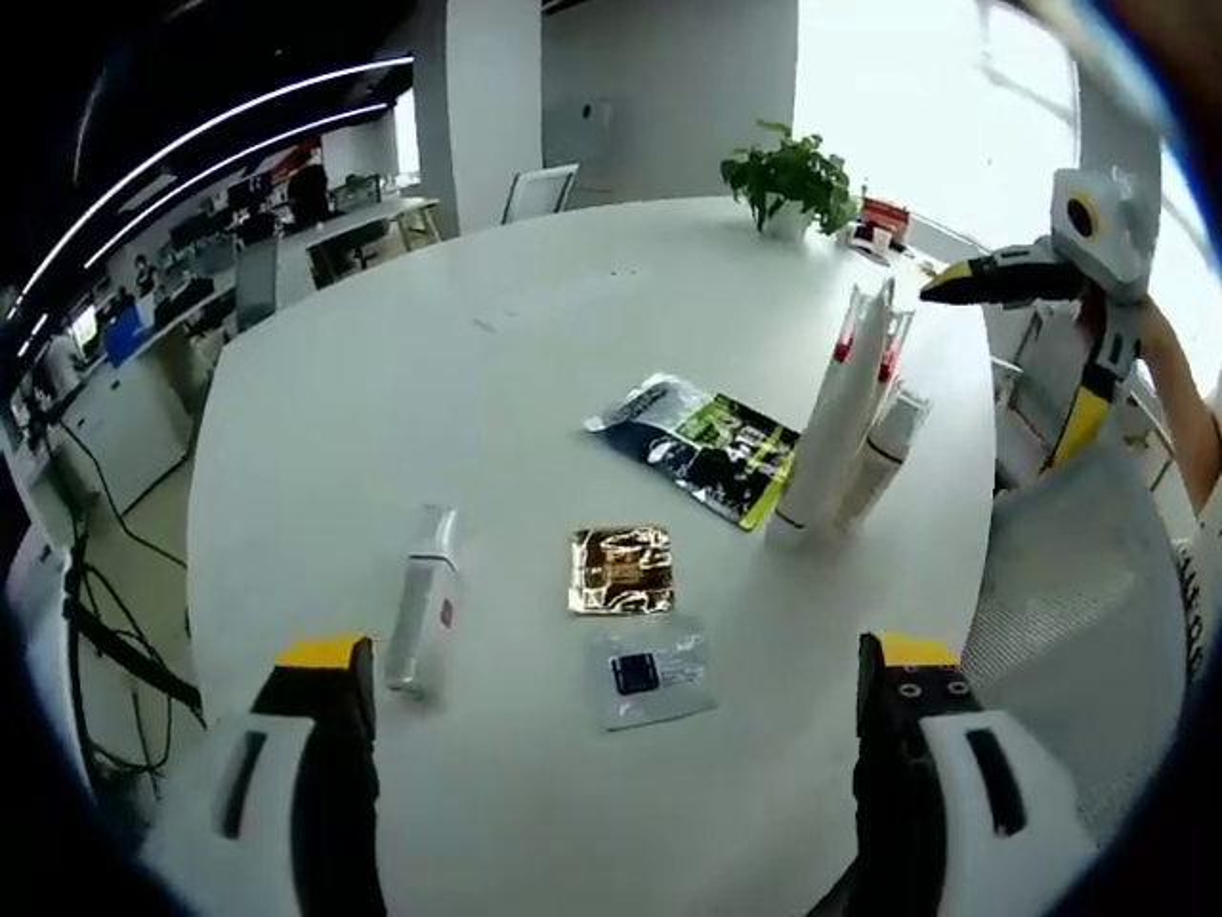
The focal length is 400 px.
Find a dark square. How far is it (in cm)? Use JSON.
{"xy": [650, 675], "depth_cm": 19.5}
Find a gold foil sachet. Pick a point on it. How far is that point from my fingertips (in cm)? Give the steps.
Where the fingertips would meet: at (611, 613), depth ≈ 12.4 cm
Gold foil sachet: at (621, 568), depth ≈ 24.2 cm
Forward = object depth − fingertip depth = 24.2 − 12.4 = 11.8 cm
Right of the fingertips ≈ 0.4 cm
Down from the fingertips ≈ 1.8 cm
Straight-line distance = √(forward² + right² + down²) = √(11.8² + 0.4² + 1.8²) = 11.9 cm
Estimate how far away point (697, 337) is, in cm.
45.5
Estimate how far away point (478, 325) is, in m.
0.478
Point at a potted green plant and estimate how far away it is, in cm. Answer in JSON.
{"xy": [789, 180], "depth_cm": 74.0}
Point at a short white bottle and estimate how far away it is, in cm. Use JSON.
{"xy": [883, 451], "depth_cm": 20.1}
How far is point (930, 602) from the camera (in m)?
0.212
